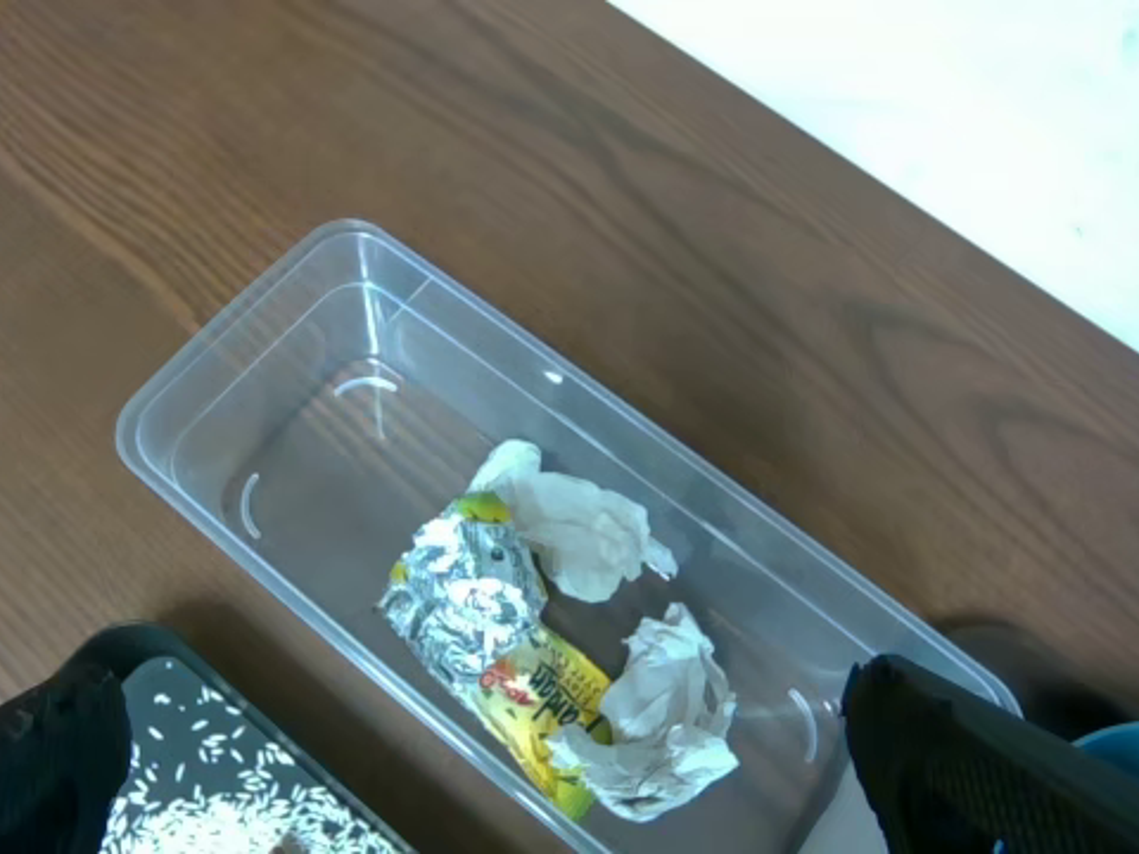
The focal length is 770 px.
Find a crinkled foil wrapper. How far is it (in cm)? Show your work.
Location: (463, 603)
Edges: (416, 534), (512, 649)
Size in the image = √((512 - 416)² + (649 - 534)²) = 150 px
Physical size ≈ 6.2 cm
Distance from the camera = focal length × physical size / size in the image = 770 × 6.2 / 150 = 31.8 cm
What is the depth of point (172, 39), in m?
0.47
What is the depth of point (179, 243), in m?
0.41
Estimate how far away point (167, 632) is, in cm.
33.2
